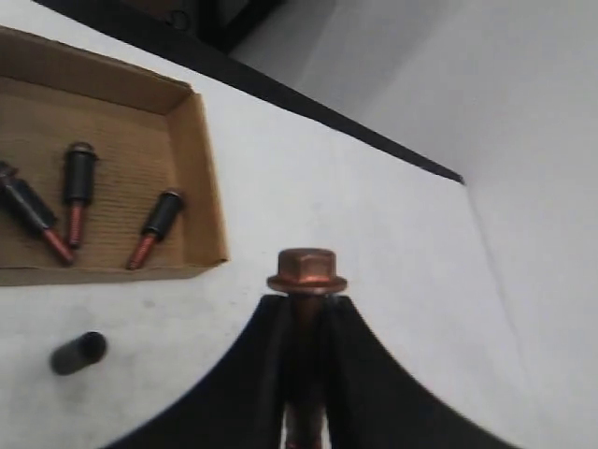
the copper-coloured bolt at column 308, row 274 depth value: 10.6 cm.
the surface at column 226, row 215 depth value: 40.7 cm.
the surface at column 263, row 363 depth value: 8.3 cm.
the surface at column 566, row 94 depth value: 75.8 cm.
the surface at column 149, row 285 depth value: 32.7 cm.
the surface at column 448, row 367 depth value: 56.6 cm.
